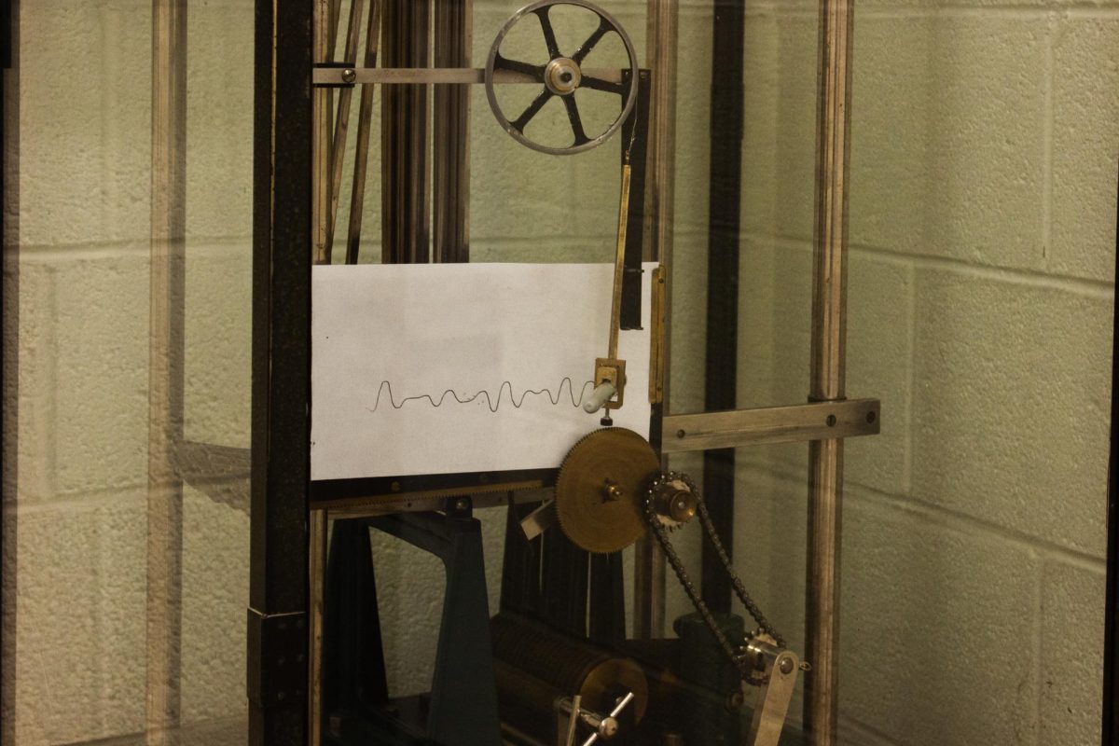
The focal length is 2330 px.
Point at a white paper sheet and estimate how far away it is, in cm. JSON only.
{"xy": [462, 365], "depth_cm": 141.5}
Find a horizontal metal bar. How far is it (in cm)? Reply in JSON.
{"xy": [436, 76], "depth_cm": 139.4}
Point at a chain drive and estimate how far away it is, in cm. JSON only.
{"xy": [692, 588], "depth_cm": 152.5}
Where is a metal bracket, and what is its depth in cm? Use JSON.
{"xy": [770, 424], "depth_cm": 156.2}
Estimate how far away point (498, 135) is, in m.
1.412
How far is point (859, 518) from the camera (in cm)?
159.6
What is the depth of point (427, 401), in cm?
141.2
